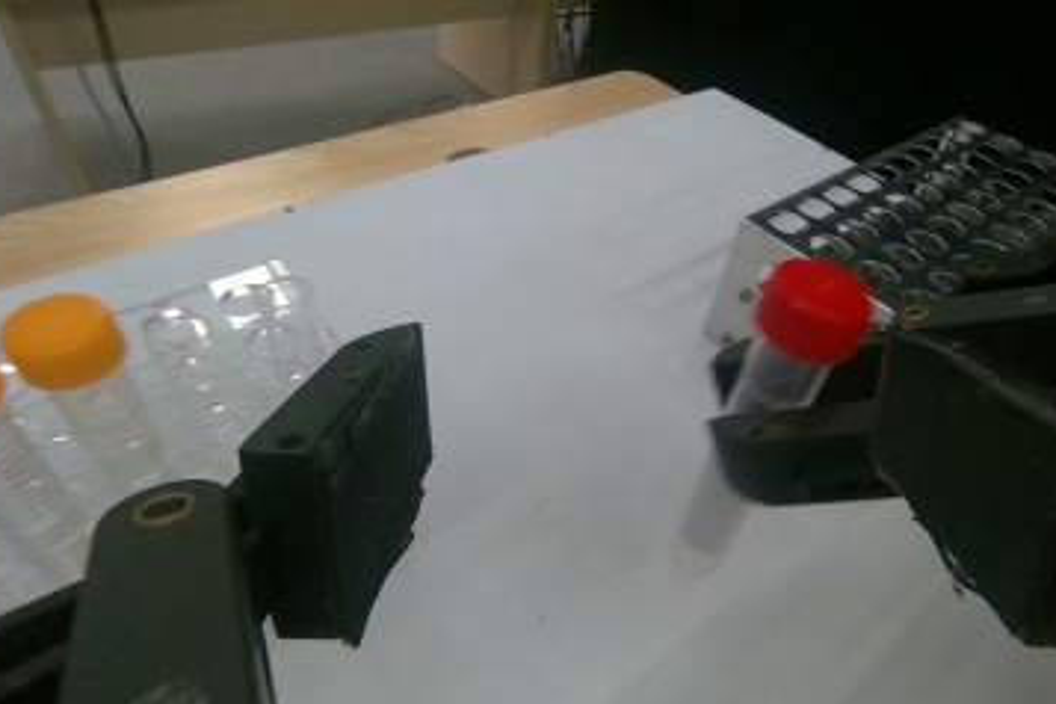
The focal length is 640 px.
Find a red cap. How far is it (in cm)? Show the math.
Position in the image: (814, 309)
Opposite edges: (763, 290), (865, 330)
Size in the image = sqrt((865 - 763)^2 + (330 - 290)^2) = 110 px
Actual size ≈ 2.0 cm
Distance = focal length * actual size / size in the image = 640 * 2.0 / 110 = 11.6 cm
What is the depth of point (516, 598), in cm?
23.4
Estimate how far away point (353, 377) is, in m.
0.082
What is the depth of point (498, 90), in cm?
202.0
